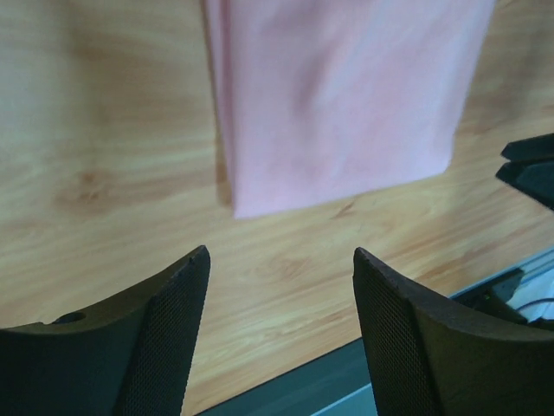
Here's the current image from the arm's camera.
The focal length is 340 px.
1. Can you tell if the surface at (38,240) is more than 9cm away from the camera?
yes
2. Tell me how far into the scene the surface at (379,316) sits, measured from the camera. Round it.
11cm
3. I want the one farther from the camera, the surface at (303,276) or the surface at (157,156).
the surface at (303,276)
4. Which is farther from the spot the photo was taken from, the surface at (492,68) or the surface at (308,114)?
the surface at (492,68)
5. Work out how far the surface at (56,76) is from the camera's viewpoint. Round it.
16cm
6. how far is the surface at (492,68) from the surface at (379,316) in real life
Round it.
28cm
7. distance the surface at (56,76) and the surface at (38,240)
Round it.
9cm
8. Estimate the real-world distance between the surface at (303,276) and the surface at (157,156). Round it.
17cm
